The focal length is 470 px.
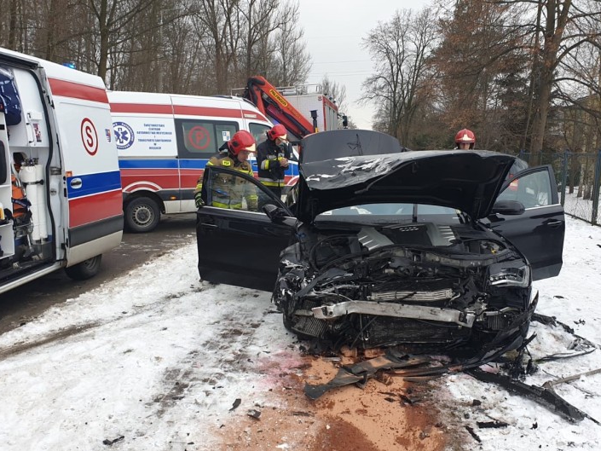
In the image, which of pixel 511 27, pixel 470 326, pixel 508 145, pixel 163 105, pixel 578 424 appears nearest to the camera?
pixel 578 424

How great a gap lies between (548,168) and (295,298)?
3.56 meters

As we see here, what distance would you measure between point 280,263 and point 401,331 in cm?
110

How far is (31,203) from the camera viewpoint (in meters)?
5.02

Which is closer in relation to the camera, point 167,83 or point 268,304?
point 268,304

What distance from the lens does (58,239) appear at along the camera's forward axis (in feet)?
17.1

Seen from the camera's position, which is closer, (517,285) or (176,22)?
(517,285)

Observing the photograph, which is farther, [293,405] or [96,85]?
[96,85]

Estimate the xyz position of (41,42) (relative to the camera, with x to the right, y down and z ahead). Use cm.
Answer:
(-659, -467, 1218)

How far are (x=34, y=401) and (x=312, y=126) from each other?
544 inches

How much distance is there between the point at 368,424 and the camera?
2.91 metres

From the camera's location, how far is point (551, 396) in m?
3.02

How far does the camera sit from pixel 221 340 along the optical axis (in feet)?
13.6

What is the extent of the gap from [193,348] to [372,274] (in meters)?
1.66

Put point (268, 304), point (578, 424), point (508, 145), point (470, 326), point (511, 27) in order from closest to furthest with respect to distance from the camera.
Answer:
point (578, 424), point (470, 326), point (268, 304), point (511, 27), point (508, 145)

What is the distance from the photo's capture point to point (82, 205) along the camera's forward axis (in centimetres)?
542

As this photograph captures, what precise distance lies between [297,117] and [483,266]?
41.5 feet

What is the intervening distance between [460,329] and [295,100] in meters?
14.0

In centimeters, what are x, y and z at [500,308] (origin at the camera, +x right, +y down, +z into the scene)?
(150, 62, 347)

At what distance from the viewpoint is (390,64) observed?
4804 centimetres

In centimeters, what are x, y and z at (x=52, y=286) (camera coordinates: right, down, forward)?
(-304, 75, 587)

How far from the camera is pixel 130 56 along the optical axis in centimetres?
1791

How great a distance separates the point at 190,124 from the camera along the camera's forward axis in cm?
932
